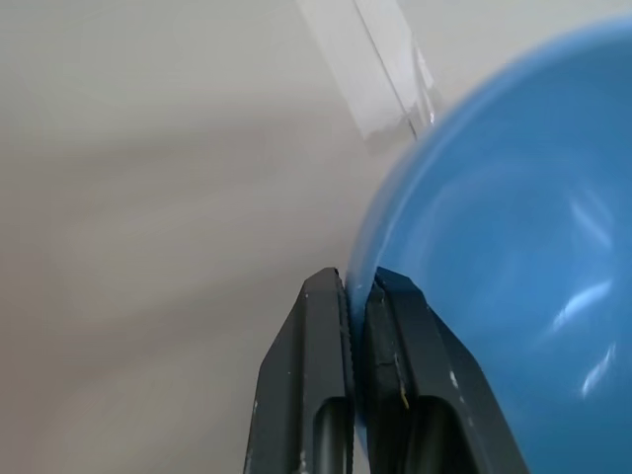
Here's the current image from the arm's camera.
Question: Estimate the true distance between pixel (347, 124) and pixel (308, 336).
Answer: Best guess: 4.7 inches.

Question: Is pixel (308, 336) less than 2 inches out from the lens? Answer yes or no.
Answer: no

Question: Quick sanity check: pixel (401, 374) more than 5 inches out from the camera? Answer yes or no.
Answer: no

